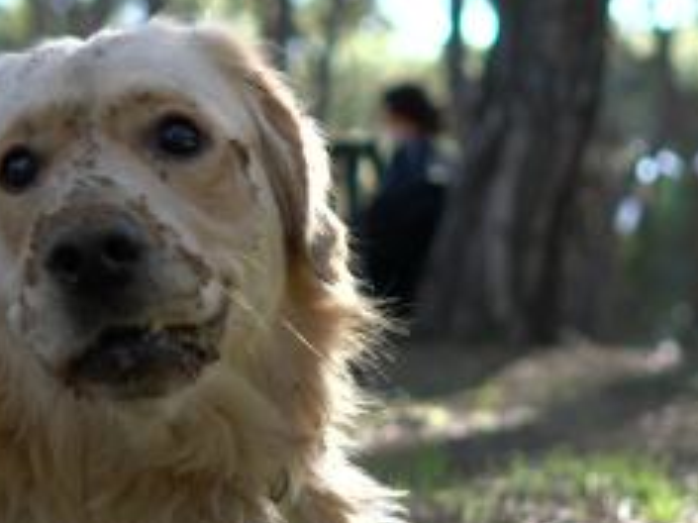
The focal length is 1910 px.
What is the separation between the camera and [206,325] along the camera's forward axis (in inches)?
122

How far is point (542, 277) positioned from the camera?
12825mm

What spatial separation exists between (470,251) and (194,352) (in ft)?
32.0

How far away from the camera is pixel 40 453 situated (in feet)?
10.6

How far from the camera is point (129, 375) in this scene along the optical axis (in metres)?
3.01

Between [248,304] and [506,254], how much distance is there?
9.52m

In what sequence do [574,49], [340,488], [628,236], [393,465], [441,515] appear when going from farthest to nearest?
[628,236] → [574,49] → [393,465] → [441,515] → [340,488]

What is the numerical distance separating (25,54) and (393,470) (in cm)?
365

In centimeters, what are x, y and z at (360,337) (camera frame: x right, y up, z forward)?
(2, -14, 366)

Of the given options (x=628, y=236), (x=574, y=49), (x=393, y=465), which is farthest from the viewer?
(x=628, y=236)

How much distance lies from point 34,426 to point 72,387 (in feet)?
0.77

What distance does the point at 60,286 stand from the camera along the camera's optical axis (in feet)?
9.65

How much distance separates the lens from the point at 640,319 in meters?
31.1

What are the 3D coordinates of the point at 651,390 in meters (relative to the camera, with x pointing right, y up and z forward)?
(1.57, -0.67, 10.23)

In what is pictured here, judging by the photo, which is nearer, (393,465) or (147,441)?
(147,441)

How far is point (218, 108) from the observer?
11.1 feet

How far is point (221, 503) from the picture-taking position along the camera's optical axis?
131 inches

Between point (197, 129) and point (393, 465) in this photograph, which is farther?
point (393, 465)

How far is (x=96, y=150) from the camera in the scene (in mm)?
3179

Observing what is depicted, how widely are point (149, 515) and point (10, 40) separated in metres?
38.8

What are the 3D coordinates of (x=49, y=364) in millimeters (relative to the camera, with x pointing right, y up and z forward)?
(-476, -164, 3022)

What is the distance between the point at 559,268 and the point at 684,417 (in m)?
3.93
